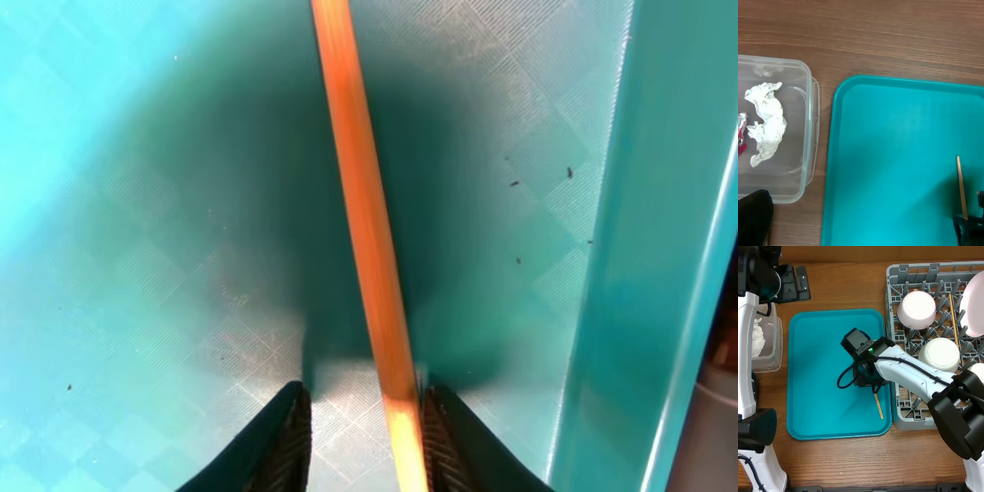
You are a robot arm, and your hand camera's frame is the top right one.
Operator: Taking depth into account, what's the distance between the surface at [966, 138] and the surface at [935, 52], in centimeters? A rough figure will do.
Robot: 17 centimeters.
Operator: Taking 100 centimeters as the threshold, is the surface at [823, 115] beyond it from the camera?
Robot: No.
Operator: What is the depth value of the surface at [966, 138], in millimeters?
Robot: 393 millimeters.
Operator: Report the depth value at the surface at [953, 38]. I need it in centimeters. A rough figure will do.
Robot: 40 centimeters.
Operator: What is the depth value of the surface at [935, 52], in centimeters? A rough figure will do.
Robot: 40 centimeters.
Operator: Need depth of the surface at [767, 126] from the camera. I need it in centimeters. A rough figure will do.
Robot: 37 centimeters.
